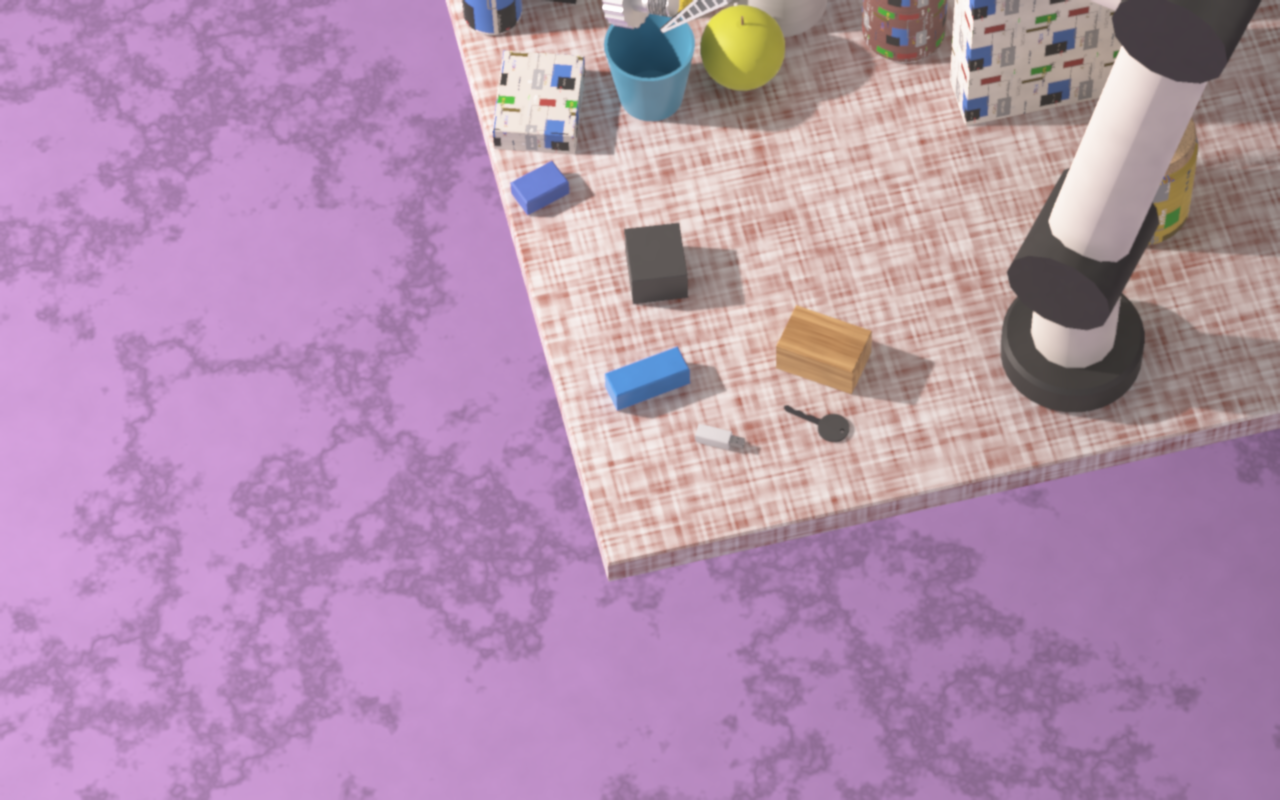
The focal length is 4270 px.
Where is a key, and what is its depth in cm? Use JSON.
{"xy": [825, 424], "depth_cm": 357.7}
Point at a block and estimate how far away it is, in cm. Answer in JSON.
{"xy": [823, 349], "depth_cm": 357.7}
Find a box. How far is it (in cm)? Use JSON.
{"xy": [539, 102], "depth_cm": 372.6}
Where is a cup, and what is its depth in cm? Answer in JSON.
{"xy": [650, 66], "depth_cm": 376.7}
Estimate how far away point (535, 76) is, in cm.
374.0
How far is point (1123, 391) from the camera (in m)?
3.577
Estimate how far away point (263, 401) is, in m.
4.562
